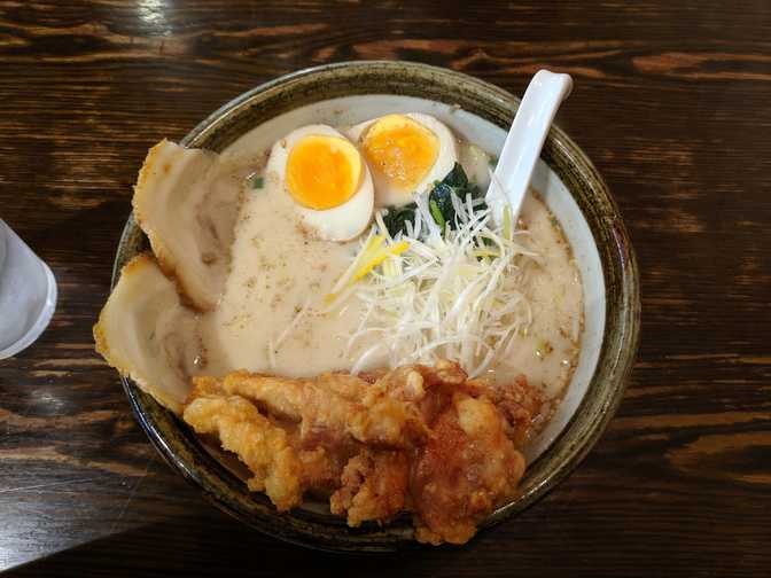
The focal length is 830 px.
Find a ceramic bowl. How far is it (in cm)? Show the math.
Position in the image: (553, 186)
Endpoints: (337, 548), (489, 85)
Apparent span = √((489 - 337)² + (548 - 85)²) = 487 px
Physical span ≈ 19.2 cm
Distance from the camera = focal length × physical span / apparent span = 830 × 19.2 / 487 = 32.7 cm
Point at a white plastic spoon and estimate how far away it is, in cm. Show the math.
Position in the image: (526, 141)
Endpoints: (496, 220), (553, 72)
Apparent span = √((553 - 496)² + (220 - 72)²) = 159 px
Physical span ≈ 6.5 cm
Distance from the camera = focal length × physical span / apparent span = 830 × 6.5 / 159 = 33.9 cm
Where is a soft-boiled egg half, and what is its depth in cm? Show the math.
Position in the image: (325, 181)
Endpoints: (291, 132), (359, 234)
Apparent span = √((359 - 291)² + (234 - 132)²) = 123 px
Physical span ≈ 5.3 cm
Distance from the camera = focal length × physical span / apparent span = 830 × 5.3 / 123 = 35.8 cm
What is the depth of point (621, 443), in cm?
33.6
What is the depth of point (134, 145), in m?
0.389
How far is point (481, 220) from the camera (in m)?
0.356
